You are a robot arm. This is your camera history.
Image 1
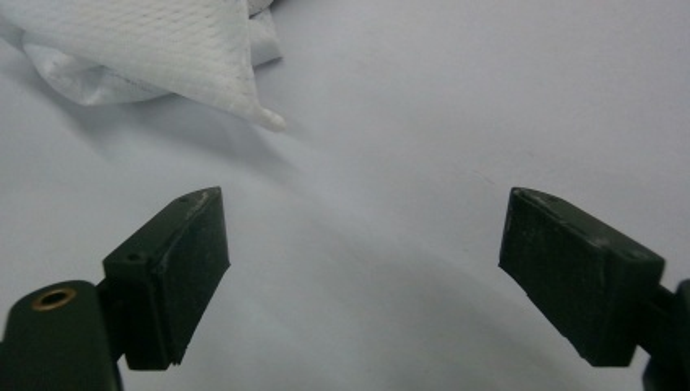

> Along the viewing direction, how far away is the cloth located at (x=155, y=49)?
Somewhere near 148 mm.
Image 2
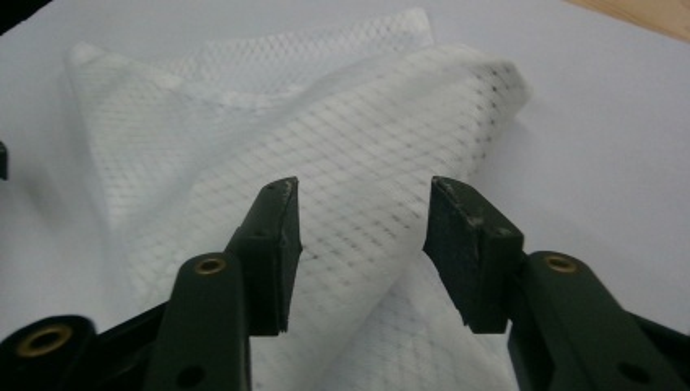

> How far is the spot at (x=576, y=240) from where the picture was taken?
I'd say 148 mm.
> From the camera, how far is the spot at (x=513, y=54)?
About 200 mm from the camera.
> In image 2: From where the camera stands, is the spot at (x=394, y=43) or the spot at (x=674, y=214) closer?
I'd say the spot at (x=674, y=214).
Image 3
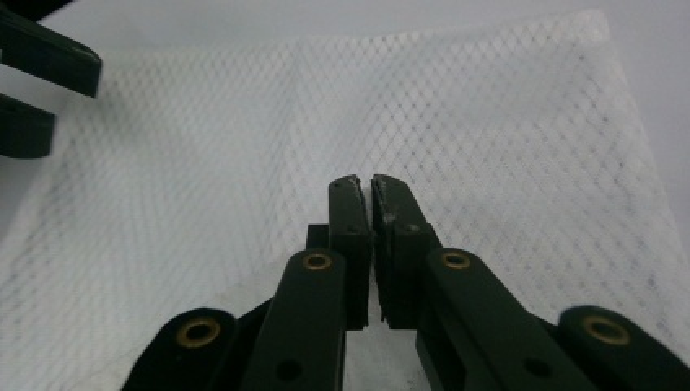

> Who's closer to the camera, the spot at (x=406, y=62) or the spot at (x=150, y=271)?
Pretty sure it's the spot at (x=150, y=271).
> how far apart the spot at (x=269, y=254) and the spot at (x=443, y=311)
Roughly 99 mm in a straight line.
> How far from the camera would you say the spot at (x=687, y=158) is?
Roughly 136 mm from the viewpoint.
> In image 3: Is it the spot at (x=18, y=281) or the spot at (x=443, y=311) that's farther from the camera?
That's the spot at (x=18, y=281).
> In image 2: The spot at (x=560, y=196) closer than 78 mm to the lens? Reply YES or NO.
NO.
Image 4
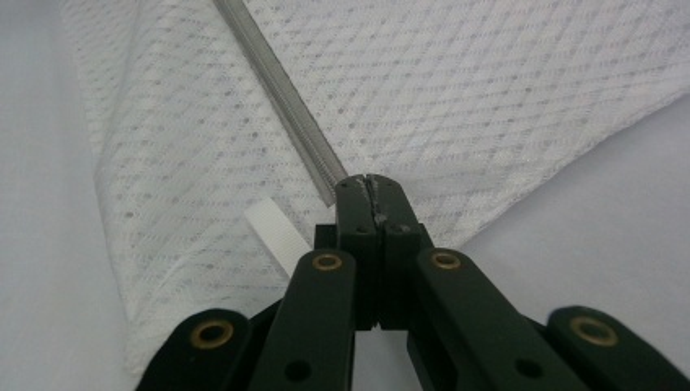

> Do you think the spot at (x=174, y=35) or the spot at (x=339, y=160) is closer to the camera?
The spot at (x=339, y=160) is closest.
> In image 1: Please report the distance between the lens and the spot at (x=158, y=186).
Around 158 mm.
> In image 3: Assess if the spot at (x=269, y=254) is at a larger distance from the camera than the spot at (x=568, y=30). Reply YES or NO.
NO.
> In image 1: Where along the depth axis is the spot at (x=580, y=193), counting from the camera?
Somewhere near 140 mm.
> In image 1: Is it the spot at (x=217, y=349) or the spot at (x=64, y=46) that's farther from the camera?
The spot at (x=64, y=46) is the farther one.
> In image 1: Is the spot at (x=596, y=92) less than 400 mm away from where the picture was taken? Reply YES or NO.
YES.
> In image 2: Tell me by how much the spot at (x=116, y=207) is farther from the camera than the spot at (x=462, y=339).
Estimated 63 mm.
